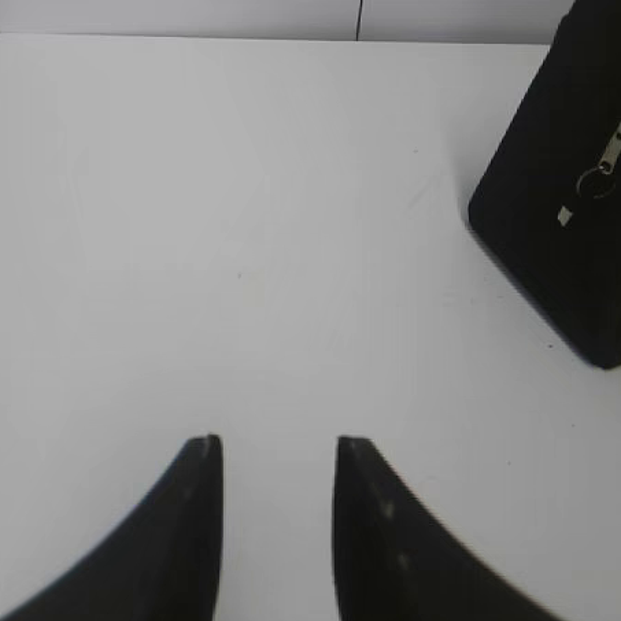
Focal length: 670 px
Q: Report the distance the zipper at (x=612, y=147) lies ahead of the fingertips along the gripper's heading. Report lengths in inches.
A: 11.3 in.
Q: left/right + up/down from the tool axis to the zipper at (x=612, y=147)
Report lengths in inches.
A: Right: 7.4 in, up: 0.9 in.
